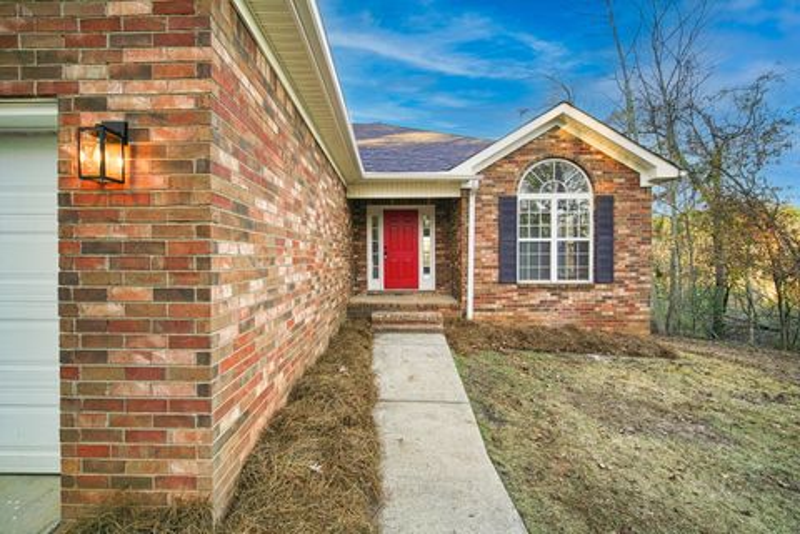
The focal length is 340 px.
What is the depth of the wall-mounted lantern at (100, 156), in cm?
159.0
